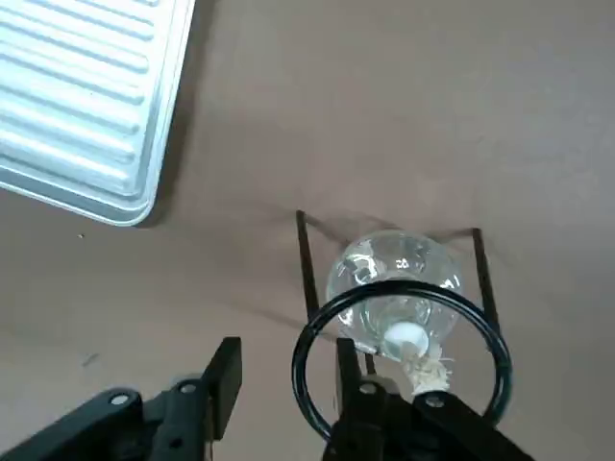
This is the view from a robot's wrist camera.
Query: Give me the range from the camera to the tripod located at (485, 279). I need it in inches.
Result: about 9.5 inches
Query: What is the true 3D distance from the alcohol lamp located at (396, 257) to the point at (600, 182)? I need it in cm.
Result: about 13.8 centimetres
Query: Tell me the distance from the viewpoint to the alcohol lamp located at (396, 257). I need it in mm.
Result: about 210 millimetres
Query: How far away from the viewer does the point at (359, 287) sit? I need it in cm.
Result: about 13.4 centimetres
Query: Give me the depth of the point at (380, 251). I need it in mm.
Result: about 216 millimetres
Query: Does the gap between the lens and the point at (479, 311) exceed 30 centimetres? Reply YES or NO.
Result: NO
